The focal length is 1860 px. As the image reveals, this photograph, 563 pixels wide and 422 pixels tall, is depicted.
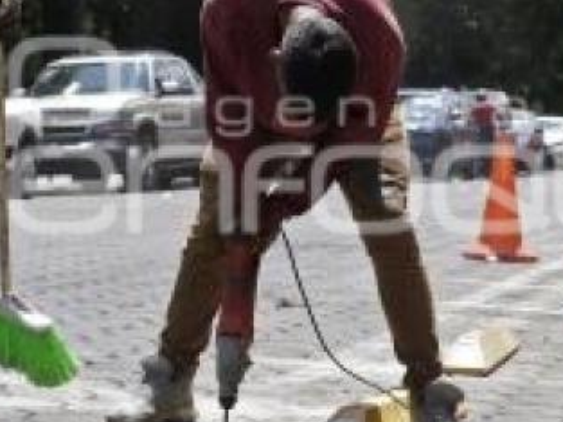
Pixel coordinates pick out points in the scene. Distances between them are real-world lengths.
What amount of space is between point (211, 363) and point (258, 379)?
34 centimetres

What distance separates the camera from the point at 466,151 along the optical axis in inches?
1395

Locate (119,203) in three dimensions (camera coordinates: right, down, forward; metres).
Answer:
(-1.75, -0.08, 20.13)

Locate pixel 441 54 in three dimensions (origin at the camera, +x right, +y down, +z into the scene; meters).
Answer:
(4.77, -4.67, 55.62)

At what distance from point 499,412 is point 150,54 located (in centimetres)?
1873

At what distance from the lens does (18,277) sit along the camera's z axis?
35.7ft

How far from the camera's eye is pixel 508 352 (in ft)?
25.4

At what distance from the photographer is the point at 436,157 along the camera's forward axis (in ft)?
113

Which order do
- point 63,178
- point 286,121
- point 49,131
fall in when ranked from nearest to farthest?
point 286,121, point 49,131, point 63,178

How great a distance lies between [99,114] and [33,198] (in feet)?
6.48

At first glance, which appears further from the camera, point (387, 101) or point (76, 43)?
point (76, 43)

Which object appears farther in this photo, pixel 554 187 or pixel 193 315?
pixel 554 187

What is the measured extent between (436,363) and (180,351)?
779 mm

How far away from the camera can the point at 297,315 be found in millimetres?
9159

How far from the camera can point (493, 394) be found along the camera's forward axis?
6.82 m

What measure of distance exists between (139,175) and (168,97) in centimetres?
124

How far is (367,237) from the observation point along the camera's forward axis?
5.40m

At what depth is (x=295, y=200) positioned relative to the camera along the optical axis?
5.39 metres

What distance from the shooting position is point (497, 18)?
55174 millimetres

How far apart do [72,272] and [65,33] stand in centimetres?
2187

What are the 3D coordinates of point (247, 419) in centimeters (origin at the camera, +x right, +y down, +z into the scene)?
(-11, 67, 602)

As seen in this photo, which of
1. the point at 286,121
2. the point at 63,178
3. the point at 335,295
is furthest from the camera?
the point at 63,178

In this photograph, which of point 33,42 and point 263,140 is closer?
point 263,140
